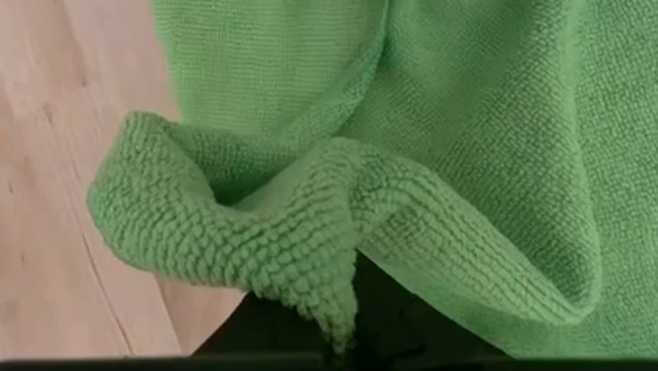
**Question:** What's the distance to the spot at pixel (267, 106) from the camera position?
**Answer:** approximately 201 millimetres

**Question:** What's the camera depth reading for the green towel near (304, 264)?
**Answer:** approximately 87 millimetres

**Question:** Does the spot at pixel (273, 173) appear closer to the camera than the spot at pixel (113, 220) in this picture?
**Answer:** no

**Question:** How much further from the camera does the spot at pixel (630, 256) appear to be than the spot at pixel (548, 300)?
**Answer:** approximately 30 millimetres

